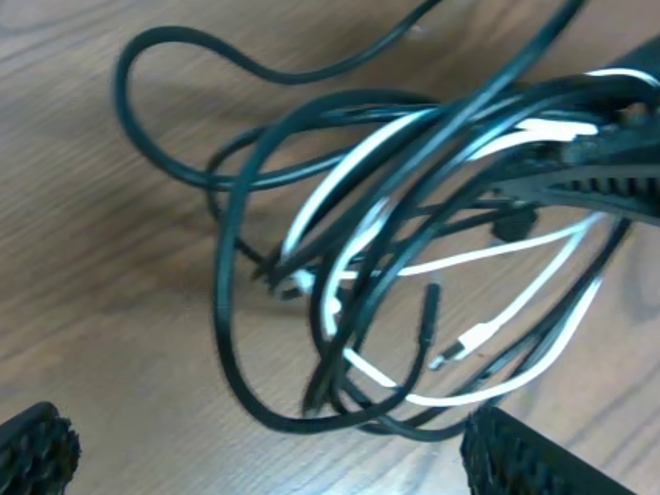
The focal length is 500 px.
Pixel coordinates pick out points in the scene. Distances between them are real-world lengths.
Q1. Please determine how far apart the spot at pixel (116, 181) and the spot at pixel (541, 314) are. Reply in plain English.
A1. distance from the spot at pixel (116, 181) to the spot at pixel (541, 314) is roughly 0.299 metres

Q2. Quick one: depth of the spot at pixel (116, 181)? Reply in plain English.
A2. In this image, the depth of the spot at pixel (116, 181) is roughly 0.330 metres.

Q3. Under 0.13 metres from the camera, the spot at pixel (181, 396)? Write 1 for yes and 0 for no.
A3. 0

Q4. What is the direct line distance between the spot at pixel (234, 288) and the spot at pixel (64, 285)? Reply in plain English.
A4. The spot at pixel (234, 288) and the spot at pixel (64, 285) sit about 0.109 metres from each other.

Q5. For the log: distance between the spot at pixel (547, 429) and the spot at pixel (628, 475)? Reply in plain English.
A5. The Euclidean distance from the spot at pixel (547, 429) to the spot at pixel (628, 475) measures 0.053 metres.

